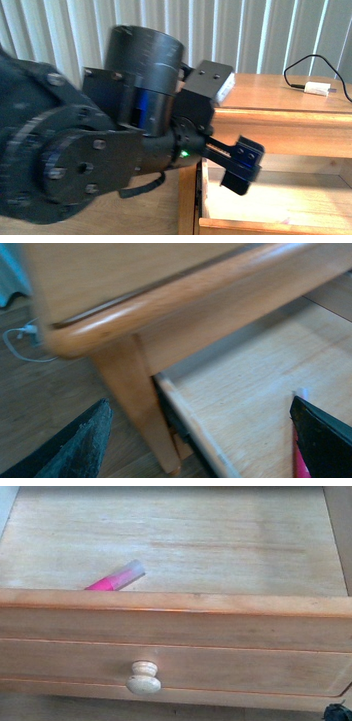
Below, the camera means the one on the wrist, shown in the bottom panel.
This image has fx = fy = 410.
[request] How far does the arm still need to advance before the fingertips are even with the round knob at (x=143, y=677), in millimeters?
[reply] 155
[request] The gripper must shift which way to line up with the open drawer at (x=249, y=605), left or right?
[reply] right
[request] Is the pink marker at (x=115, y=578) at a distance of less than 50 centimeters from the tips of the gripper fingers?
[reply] yes
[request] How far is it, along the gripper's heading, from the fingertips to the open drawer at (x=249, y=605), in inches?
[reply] 5.0
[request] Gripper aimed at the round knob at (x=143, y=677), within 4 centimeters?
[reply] no
